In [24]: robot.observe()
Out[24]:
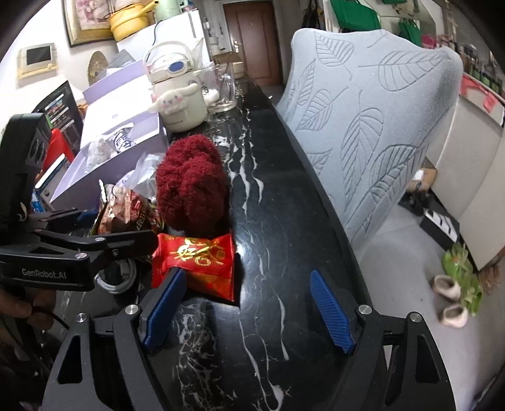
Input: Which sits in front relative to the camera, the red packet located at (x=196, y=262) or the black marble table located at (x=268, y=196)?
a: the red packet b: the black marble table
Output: a
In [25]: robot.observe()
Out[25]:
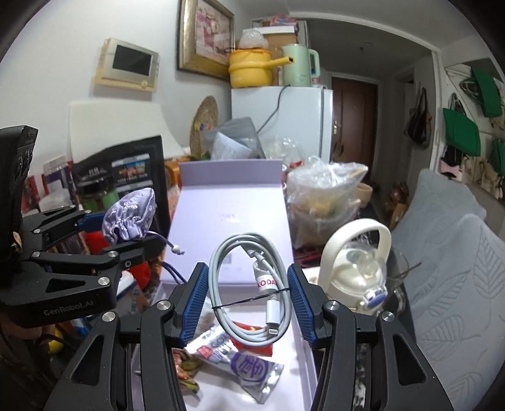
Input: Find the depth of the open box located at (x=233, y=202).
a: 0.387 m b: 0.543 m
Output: a
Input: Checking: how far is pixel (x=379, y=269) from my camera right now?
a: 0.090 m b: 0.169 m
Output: b
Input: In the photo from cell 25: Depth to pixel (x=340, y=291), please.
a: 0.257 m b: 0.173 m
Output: b
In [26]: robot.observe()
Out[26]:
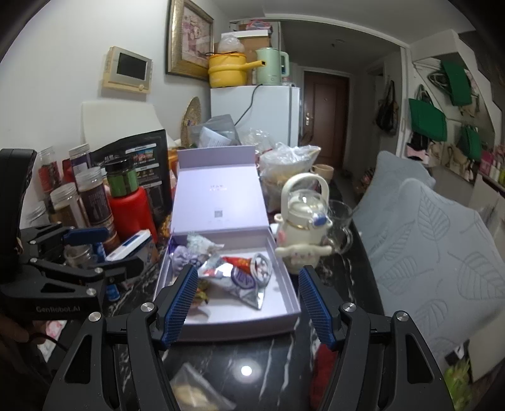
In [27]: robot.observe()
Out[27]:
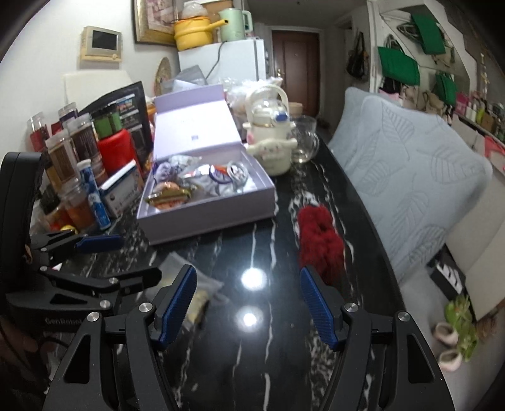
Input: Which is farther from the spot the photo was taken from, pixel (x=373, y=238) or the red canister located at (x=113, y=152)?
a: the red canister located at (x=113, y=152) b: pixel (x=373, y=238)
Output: a
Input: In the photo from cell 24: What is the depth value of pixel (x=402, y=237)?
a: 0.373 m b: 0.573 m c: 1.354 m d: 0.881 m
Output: d
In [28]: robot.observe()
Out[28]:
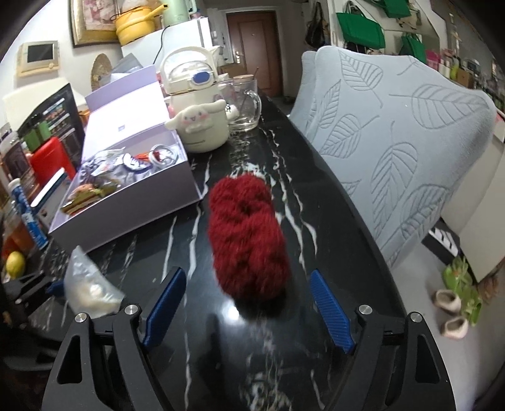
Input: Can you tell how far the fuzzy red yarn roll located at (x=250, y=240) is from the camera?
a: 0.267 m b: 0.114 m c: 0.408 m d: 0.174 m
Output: b
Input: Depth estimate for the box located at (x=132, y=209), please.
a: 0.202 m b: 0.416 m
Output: a
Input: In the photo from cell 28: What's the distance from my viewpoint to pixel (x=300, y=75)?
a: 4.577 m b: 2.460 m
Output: b
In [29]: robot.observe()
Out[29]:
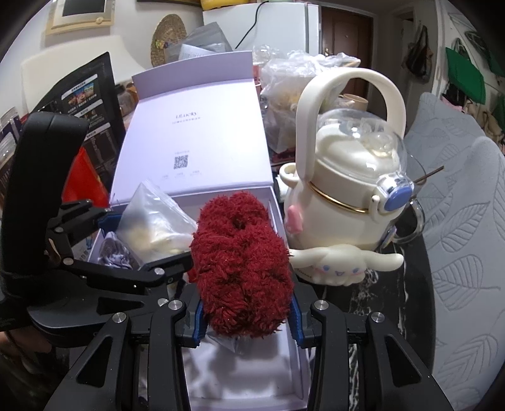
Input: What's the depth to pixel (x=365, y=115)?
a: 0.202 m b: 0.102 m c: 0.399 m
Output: b
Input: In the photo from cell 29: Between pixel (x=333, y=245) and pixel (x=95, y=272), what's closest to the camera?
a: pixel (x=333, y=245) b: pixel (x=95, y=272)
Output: b
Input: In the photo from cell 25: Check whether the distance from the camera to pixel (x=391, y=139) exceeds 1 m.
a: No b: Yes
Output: b
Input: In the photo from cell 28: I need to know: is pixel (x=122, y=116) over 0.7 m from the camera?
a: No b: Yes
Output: a
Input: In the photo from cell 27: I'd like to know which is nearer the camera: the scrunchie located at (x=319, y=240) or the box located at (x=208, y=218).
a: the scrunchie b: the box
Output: a
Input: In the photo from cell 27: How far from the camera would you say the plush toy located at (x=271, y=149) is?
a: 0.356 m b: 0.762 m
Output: a
